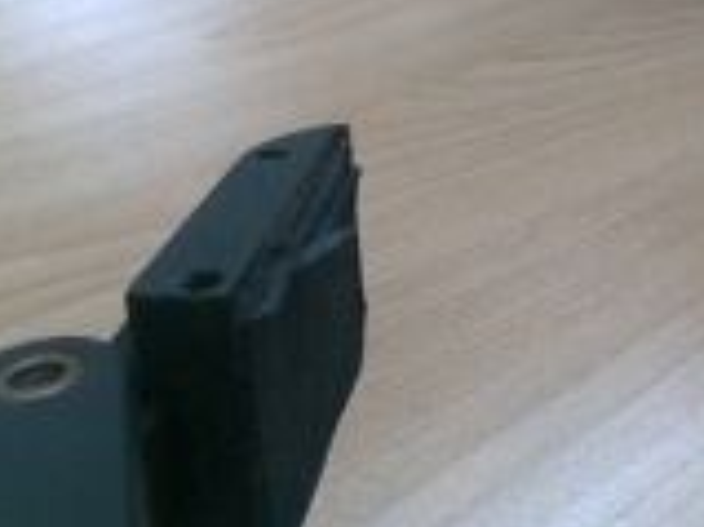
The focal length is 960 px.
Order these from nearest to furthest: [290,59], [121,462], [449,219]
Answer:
1. [121,462]
2. [449,219]
3. [290,59]

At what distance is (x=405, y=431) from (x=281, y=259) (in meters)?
0.129

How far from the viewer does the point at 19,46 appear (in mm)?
301

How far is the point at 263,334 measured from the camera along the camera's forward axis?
0.081 m

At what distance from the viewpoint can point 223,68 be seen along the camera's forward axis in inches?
11.48

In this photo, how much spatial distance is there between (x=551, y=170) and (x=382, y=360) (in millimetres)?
76

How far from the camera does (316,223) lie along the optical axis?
0.096 m

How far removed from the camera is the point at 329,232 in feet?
0.322

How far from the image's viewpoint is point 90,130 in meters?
0.276

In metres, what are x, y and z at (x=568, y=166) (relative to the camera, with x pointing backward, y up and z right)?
(-0.260, 0.027, 0.060)

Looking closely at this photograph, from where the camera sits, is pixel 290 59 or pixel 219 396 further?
pixel 290 59

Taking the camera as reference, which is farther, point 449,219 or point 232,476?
point 449,219

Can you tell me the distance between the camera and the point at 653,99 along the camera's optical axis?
0.912ft

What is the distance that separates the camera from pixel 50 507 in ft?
0.219

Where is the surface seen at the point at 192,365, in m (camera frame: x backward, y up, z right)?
(-0.080, -0.008, -0.012)

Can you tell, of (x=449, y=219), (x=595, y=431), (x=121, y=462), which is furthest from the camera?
(x=449, y=219)

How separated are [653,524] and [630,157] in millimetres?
111

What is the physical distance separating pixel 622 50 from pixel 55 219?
17.0 cm

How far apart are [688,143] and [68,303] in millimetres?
167

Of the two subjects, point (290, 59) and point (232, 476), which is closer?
point (232, 476)

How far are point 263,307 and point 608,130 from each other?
0.209 m

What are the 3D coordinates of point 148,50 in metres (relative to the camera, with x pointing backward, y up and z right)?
(-0.298, 0.063, -0.058)

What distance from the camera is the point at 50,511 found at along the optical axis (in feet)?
0.217
